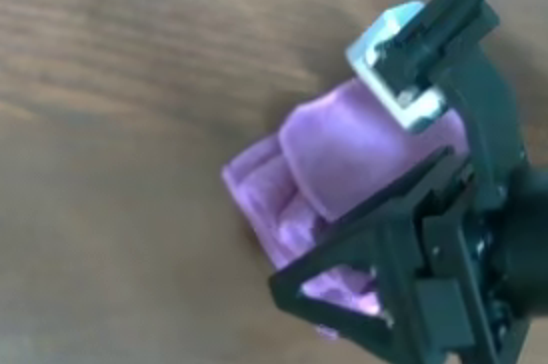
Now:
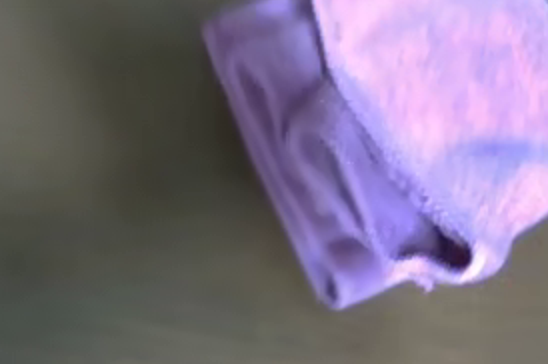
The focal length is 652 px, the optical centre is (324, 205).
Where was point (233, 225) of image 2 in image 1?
[259, 292]
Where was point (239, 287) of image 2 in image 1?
[269, 331]
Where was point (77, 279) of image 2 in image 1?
[168, 340]
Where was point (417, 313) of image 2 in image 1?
hidden
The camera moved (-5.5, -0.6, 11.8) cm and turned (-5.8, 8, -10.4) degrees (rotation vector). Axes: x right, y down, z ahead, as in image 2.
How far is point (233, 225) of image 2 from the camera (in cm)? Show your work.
Match in image 1: (259, 292)
Lens distortion: small
Without the rotation = (259, 292) rotated by (5.8, -8, 10.4) degrees = (157, 205)
Parallax in x = 157 - 233 = -76 px
Pixels from centre = 157 - 324 = -167 px
Depth = (focal length * move right - pixels from centre * move ahead) / parallax = (652 * (-5.5) - (-167) * 11.8) / (-76) = (-3586 - (-1970.6)) / (-76) = -1615.4 / (-76) = 21.3 cm
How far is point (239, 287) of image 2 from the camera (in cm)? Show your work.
Match in image 1: (269, 331)
Lens distortion: small
Without the rotation = (269, 331) rotated by (5.8, -8, 10.4) degrees = (161, 246)
Parallax in x = 161 - 239 = -78 px
Pixels from centre = 161 - 324 = -163 px
Depth = (focal length * move right - pixels from centre * move ahead) / parallax = (652 * (-5.5) - (-163) * 11.8) / (-78) = (-3586 - (-1923.4)) / (-78) = -1662.6 / (-78) = 21.3 cm
